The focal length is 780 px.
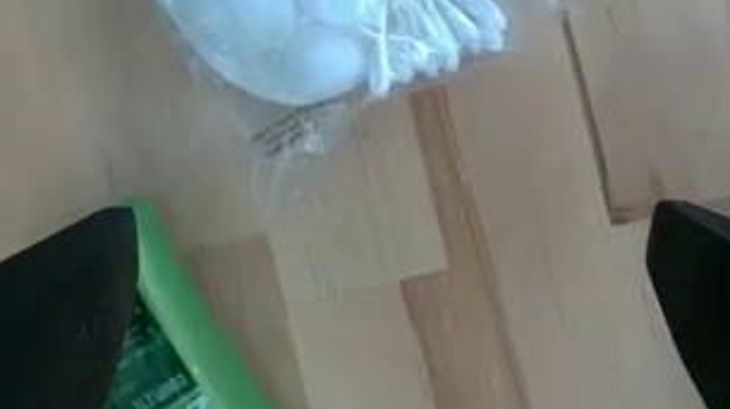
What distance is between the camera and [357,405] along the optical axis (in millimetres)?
207

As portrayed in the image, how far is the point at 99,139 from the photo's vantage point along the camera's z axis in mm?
199

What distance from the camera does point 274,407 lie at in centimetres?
20.6

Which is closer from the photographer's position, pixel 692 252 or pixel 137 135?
pixel 692 252

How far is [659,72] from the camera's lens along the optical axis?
204mm

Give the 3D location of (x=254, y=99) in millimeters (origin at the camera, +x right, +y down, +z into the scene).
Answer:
(-29, -27, 200)

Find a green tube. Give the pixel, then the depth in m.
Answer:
(185, 405), 0.178 m

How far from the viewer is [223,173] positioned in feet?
0.659

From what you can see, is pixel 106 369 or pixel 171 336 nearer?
pixel 106 369

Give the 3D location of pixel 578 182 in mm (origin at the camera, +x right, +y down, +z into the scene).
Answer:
(55, -6, 205)

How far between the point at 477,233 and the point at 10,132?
12.3 centimetres

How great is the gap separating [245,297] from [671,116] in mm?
120

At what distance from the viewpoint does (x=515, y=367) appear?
0.208 meters

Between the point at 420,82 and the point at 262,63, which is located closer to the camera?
the point at 262,63

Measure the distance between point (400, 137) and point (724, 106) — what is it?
0.279 feet

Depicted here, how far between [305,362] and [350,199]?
4.3 centimetres

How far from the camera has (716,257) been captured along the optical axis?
0.101 meters

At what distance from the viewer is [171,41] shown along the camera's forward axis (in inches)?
7.77
